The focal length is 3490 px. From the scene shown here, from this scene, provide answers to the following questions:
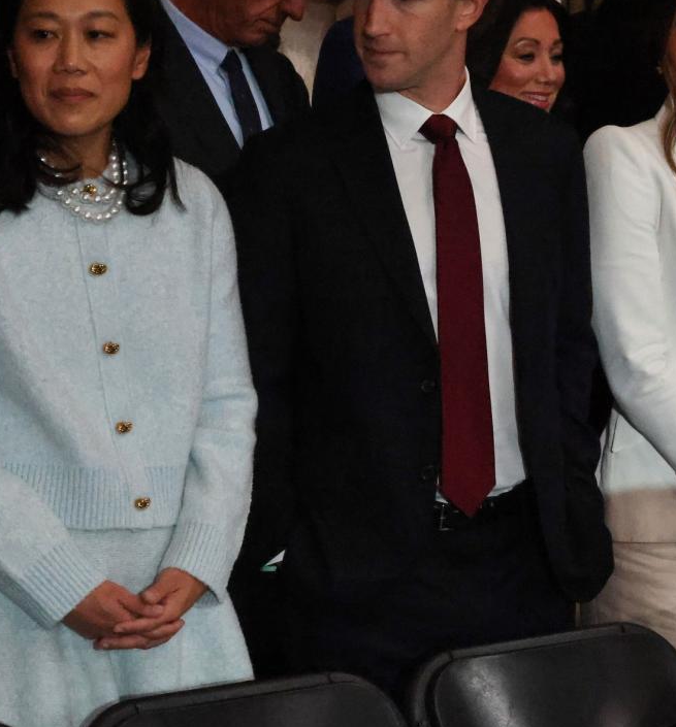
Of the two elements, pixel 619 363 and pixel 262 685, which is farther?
pixel 619 363

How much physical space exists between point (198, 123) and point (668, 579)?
3.75ft

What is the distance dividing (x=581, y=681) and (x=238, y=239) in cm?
104

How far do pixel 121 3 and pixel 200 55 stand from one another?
1466 millimetres

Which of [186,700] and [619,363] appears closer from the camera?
[186,700]

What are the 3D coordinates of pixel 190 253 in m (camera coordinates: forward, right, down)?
(5.05, -0.21, -0.16)

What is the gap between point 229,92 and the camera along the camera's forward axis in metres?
6.58

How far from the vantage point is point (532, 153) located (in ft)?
18.4

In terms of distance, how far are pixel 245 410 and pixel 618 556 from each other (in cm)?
114

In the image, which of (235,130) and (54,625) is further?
(235,130)

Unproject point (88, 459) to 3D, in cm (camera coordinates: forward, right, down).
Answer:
(473, -34, 13)

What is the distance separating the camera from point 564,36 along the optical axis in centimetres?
703

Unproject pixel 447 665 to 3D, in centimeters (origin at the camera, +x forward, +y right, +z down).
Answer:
(455, 14, 39)

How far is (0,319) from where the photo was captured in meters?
4.70

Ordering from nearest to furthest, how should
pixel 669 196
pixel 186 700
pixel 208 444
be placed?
pixel 186 700 → pixel 208 444 → pixel 669 196

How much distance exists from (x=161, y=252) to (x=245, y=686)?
0.88 meters

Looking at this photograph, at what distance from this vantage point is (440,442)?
5.32 metres

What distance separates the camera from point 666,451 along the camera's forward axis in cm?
583

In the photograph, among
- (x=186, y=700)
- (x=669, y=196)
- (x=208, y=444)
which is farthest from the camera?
(x=669, y=196)

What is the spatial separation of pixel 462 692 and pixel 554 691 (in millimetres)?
164

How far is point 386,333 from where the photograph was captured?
17.5 feet

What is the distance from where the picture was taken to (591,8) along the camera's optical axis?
30.9ft

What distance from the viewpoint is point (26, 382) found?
471cm
